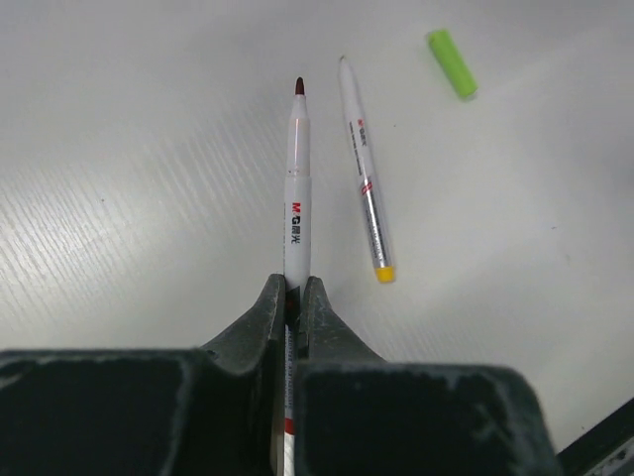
the spot at pixel (622, 267) z distance from camera: 24.2 centimeters
the spot at pixel (529, 21) minus the spot at pixel (247, 164) depth: 3.9 centimeters
camera range to the spot at pixel (316, 150): 21.8 centimeters
closest to lens, the spot at pixel (116, 445) or the spot at pixel (47, 135): the spot at pixel (116, 445)
distance from the spot at pixel (529, 21) to the spot at pixel (116, 445): 31.2 centimeters
